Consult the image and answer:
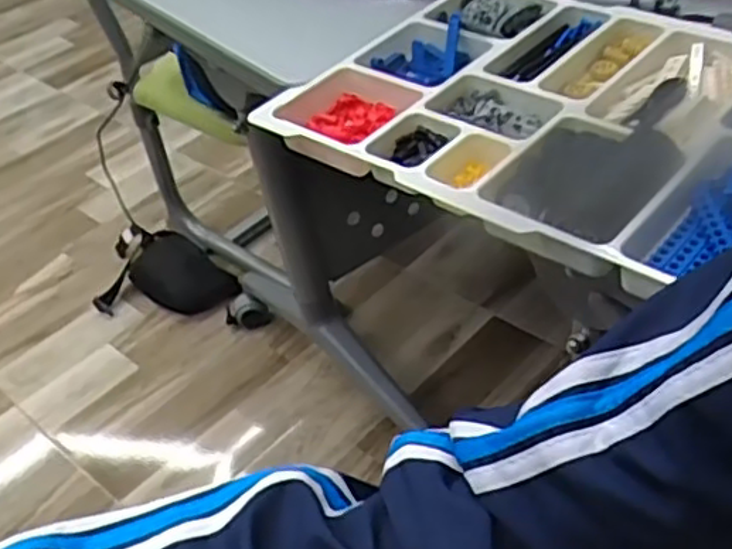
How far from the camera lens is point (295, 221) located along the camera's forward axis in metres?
1.012

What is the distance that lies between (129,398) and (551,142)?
1.008m

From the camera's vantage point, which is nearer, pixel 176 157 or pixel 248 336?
pixel 248 336

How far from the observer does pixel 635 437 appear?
268mm

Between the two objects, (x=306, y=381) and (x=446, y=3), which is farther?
(x=306, y=381)

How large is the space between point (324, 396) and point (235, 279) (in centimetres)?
29.0

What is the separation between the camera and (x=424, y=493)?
12.64 inches

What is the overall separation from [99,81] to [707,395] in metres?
1.826

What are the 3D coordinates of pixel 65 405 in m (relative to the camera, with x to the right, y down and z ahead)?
(-0.467, 0.207, 1.323)

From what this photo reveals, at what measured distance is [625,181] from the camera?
18.92 inches

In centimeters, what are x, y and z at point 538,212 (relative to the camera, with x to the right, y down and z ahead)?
(10.5, -3.7, 48.7)

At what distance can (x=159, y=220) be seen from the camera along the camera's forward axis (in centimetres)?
153.0

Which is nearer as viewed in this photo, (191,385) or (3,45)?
(191,385)

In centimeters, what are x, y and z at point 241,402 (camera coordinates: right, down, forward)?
(-19.3, 20.1, 129.2)

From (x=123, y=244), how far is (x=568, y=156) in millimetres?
1156

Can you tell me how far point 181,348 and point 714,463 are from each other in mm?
1182

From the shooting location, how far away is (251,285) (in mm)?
1294

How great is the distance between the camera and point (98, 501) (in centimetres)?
116.9

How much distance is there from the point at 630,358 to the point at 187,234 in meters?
1.288

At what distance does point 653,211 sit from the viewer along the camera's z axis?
46.5cm

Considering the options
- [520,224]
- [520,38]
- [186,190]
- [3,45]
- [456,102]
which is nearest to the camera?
[520,224]

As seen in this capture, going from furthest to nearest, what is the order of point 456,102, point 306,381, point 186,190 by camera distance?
point 186,190 > point 306,381 > point 456,102

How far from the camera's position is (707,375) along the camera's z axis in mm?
247
